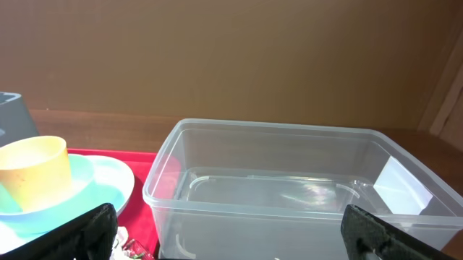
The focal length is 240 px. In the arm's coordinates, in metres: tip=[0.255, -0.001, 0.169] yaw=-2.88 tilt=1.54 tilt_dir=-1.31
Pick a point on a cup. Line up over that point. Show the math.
Cup: pixel (36, 179)
Spot straight below the gripper: below the image
Gap right in the image ≈ -0.217 m
Gap up in the image ≈ 0.142 m
Image right, in the arm's axes = (cos(yaw), sin(yaw)) = (cos(-2.88), sin(-2.88)) = (-0.966, -0.259)
Image up, in the arm's axes = (-sin(yaw), cos(yaw)) = (0.259, -0.966)
Move = gap right × image right + gap up × image up = -0.217 × (-0.966, -0.259) + 0.142 × (0.259, -0.966) = (0.246, -0.081) m
New position = tip + move = (0.255, -0.001) + (0.246, -0.081) = (0.501, -0.082) m
Length of the move = √(0.246² + (-0.081)²) = 0.259 m
Already lined up (within 0.02 m)? 0.259 ≥ 0.02, so no
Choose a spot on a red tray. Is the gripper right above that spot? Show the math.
Red tray: pixel (135, 219)
Spot straight below the gripper: below the image
Gap right in the image ≈ -0.115 m
Gap up in the image ≈ 0.154 m
Image right, in the arm's axes = (cos(yaw), sin(yaw)) = (cos(-2.88), sin(-2.88)) = (-0.966, -0.259)
Image up, in the arm's axes = (-sin(yaw), cos(yaw)) = (0.259, -0.966)
Move = gap right × image right + gap up × image up = -0.115 × (-0.966, -0.259) + 0.154 × (0.259, -0.966) = (0.151, -0.119) m
New position = tip + move = (0.255, -0.001) + (0.151, -0.119) = (0.406, -0.120) m
Length of the move = √(0.151² + (-0.119)²) = 0.192 m
Lined up (within 0.02 m)? 0.192 ≥ 0.02, so no
